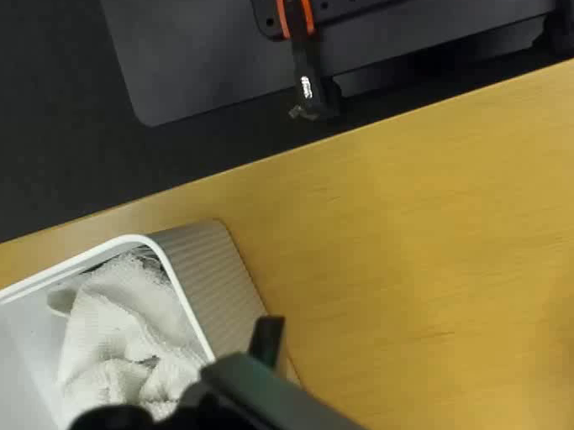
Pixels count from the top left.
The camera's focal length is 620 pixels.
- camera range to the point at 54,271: 0.452 meters
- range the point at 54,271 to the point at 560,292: 0.405 meters
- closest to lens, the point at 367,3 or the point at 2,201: the point at 367,3
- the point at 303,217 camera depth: 0.558 meters
